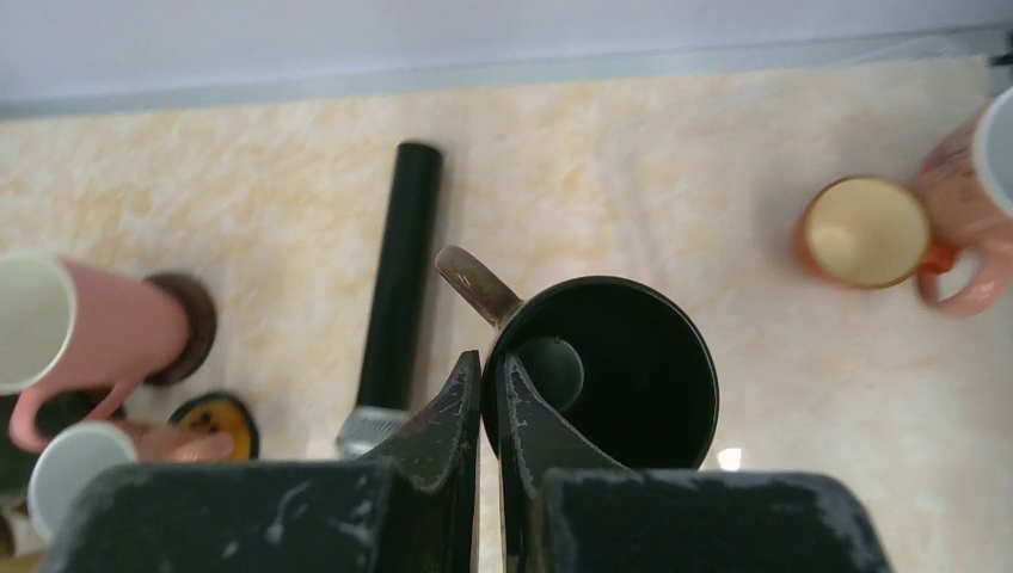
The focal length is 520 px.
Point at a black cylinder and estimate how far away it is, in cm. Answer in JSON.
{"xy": [406, 251], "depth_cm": 35.1}
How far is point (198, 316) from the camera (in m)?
0.39
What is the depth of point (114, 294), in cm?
32.0
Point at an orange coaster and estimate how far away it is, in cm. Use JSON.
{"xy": [216, 412], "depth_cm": 38.2}
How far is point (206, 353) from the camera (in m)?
0.39
